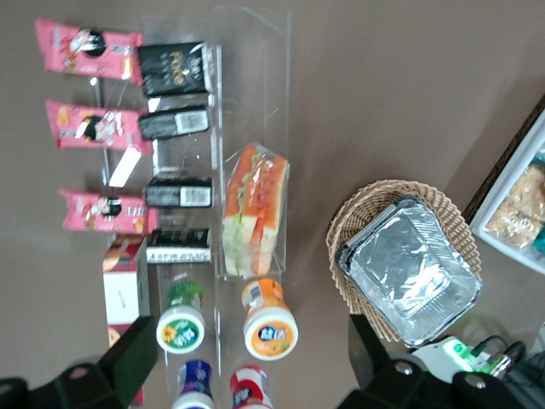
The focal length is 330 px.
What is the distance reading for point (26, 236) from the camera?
1.612 feet

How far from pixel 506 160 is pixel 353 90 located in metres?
0.305

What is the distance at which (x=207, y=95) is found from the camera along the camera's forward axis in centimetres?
37.7

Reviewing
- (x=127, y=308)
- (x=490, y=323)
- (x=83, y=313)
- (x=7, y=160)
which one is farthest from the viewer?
(x=490, y=323)

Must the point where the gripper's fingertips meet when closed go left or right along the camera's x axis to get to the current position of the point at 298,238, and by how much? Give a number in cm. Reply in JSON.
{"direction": "right", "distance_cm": 4.8}

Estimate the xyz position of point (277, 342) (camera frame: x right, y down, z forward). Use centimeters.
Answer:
(0.1, 14.1, 33.4)

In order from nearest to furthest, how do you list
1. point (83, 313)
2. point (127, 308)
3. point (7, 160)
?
point (127, 308), point (7, 160), point (83, 313)

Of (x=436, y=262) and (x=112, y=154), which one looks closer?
(x=112, y=154)

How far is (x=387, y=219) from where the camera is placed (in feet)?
1.595

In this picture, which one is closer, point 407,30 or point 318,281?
point 407,30

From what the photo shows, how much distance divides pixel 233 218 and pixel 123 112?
0.786 feet

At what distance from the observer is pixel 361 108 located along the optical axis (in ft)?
1.691

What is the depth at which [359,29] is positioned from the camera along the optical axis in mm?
482

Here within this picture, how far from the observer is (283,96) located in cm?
49.3

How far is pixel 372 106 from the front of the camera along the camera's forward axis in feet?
1.697

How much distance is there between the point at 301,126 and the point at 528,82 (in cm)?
39.3

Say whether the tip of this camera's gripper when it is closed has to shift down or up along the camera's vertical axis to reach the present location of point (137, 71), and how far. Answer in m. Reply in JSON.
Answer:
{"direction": "up", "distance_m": 0.216}

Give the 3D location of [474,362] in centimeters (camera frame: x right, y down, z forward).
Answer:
(38.2, 30.4, 62.6)

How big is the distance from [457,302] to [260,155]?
428 millimetres

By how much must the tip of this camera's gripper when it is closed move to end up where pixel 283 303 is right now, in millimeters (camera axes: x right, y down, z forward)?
(17, 53, 199)

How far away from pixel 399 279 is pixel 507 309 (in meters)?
0.314

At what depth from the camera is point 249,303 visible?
1.213ft

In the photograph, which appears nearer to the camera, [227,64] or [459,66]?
[227,64]

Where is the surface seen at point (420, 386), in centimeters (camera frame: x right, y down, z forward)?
(3.9, 4.9, 8.8)

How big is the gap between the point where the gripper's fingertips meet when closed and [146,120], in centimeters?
26.1

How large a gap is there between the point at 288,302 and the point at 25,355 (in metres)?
0.450

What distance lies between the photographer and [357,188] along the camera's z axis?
0.552 metres
